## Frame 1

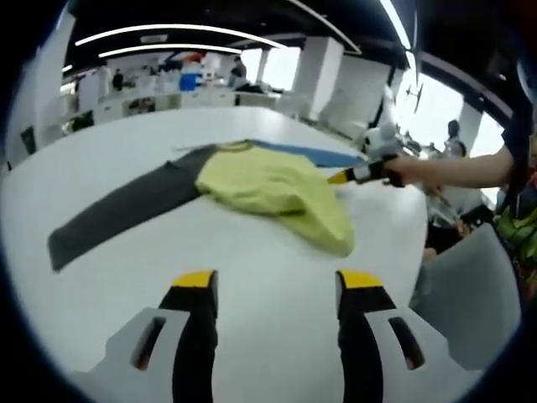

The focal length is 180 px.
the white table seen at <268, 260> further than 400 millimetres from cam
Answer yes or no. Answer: no
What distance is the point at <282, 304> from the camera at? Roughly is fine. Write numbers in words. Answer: one hundred seventy-one millimetres
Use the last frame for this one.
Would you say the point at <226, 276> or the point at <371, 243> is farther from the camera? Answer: the point at <371, 243>
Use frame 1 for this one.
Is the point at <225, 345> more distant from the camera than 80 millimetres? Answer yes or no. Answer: yes
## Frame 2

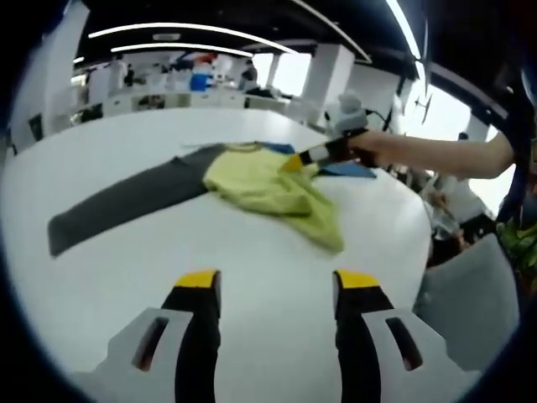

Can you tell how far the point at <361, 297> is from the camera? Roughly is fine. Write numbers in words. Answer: seventy-one millimetres
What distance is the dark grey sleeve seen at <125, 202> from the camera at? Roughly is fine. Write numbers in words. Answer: two hundred ten millimetres
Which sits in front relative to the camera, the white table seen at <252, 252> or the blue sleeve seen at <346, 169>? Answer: the white table
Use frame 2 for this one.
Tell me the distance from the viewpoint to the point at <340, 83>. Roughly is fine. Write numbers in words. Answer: three thousand six hundred nine millimetres
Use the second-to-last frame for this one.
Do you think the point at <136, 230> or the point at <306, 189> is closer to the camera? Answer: the point at <136, 230>
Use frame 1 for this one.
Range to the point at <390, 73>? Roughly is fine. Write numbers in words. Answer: six hundred seventy-six millimetres
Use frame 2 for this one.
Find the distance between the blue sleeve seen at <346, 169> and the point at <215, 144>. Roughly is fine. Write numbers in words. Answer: four hundred eight millimetres
